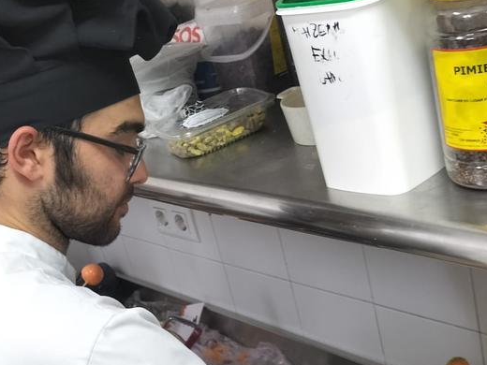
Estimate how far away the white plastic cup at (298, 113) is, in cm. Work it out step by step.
Opposite edges: (289, 87), (308, 146)
Physical span ≈ 8.9 cm
Span in pixels = √((308 − 289)² + (146 − 87)²) = 62 px
Focal length ≈ 820 px
Depth = focal length × physical span / span in pixels = 820 × 8.9 / 62 = 117.7 cm
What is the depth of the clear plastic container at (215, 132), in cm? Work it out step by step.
Opposite edges: (167, 148), (274, 95)
Physical span ≈ 19.0 cm
Span in pixels = √((274 − 167)² + (148 − 95)²) = 119 px
Depth = focal length × physical span / span in pixels = 820 × 19.0 / 119 = 130.9 cm
